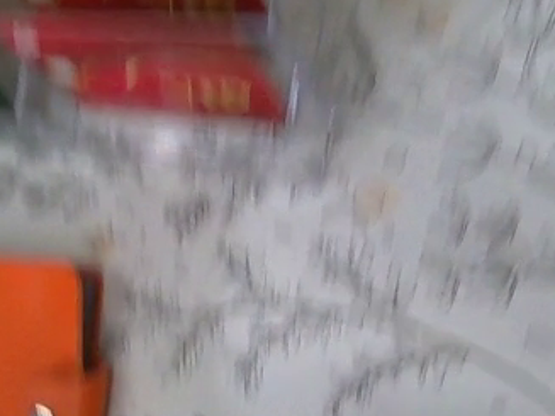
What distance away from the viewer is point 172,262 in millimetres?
218

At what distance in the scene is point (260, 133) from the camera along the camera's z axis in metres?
0.212

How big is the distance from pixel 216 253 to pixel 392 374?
0.216 feet

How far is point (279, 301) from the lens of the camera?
0.202 meters

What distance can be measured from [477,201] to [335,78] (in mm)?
56

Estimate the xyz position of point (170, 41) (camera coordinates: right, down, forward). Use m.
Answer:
(-0.029, -0.045, 0.178)

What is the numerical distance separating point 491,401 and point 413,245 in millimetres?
45

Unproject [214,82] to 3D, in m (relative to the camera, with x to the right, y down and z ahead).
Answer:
(-0.018, -0.036, 0.189)

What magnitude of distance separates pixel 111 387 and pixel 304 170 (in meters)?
0.098

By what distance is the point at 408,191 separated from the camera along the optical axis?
192mm

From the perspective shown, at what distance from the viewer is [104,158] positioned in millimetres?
235

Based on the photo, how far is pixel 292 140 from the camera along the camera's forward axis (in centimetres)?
20.7

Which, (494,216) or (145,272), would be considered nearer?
(494,216)

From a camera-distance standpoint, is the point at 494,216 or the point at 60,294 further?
the point at 60,294

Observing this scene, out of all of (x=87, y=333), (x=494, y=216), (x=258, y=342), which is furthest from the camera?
(x=87, y=333)

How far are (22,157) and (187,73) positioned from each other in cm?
9.8

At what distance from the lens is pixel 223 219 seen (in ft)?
0.699

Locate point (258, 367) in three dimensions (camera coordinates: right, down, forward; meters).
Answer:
(-0.006, 0.048, 0.201)

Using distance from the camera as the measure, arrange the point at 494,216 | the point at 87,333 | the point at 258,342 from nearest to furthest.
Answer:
1. the point at 494,216
2. the point at 258,342
3. the point at 87,333

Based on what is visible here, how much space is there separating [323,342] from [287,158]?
5.7 cm

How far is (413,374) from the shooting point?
0.603ft

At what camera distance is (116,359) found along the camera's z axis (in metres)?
0.221

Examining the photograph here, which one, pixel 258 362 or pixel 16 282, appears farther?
pixel 16 282
